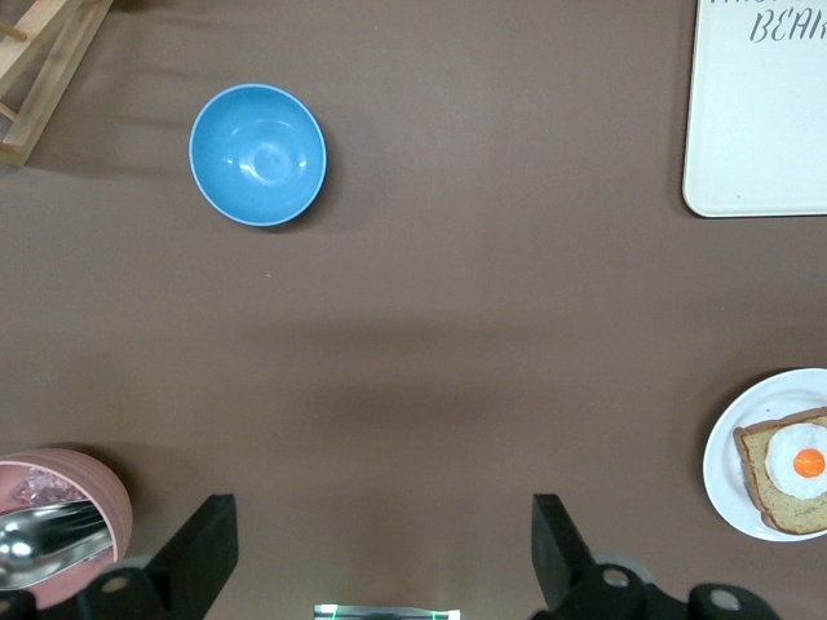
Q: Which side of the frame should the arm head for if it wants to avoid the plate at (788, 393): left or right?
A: Left.
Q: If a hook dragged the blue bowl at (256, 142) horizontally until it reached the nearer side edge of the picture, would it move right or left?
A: Left.
